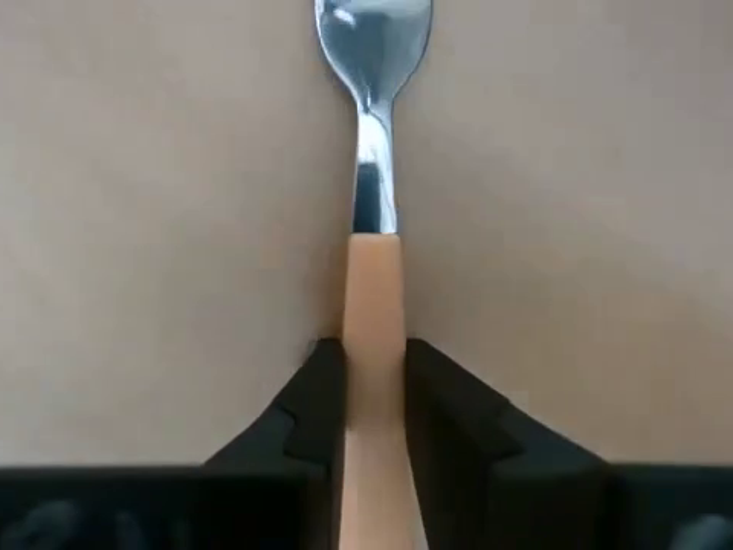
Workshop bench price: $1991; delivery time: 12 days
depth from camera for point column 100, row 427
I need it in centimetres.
10.7 cm
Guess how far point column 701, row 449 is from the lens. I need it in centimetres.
11.8 cm
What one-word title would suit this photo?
Cutlery
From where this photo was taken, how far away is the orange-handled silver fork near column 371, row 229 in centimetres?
10.0 cm
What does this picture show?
A metal eating utensil with a peach-orange handle lies between two black gripper fingers over a plain beige surface.
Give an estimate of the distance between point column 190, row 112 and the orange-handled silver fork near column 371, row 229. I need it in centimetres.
4.5 cm
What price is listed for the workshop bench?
The workshop bench is listed at $1991.
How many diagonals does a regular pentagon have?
A regular pentagon has five diagonals.
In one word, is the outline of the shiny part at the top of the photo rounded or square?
Rounded
